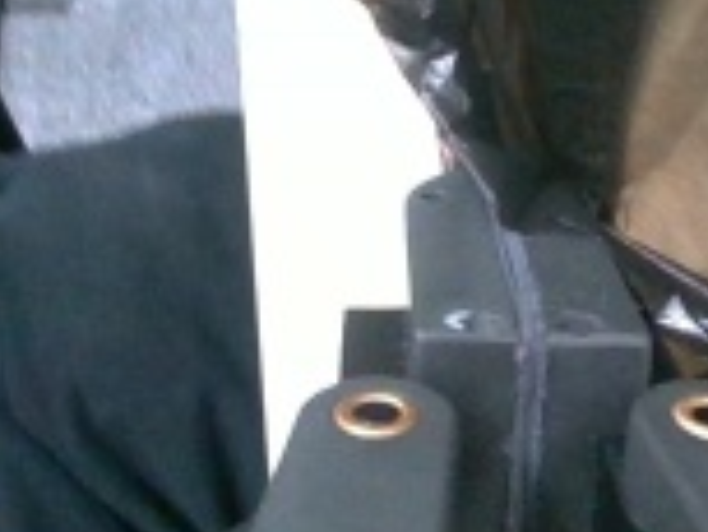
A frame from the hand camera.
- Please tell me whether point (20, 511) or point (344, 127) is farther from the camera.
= point (20, 511)
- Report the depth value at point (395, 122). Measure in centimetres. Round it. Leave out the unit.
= 21
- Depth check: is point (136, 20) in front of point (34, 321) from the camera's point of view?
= no
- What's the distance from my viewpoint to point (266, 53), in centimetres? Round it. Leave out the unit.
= 23
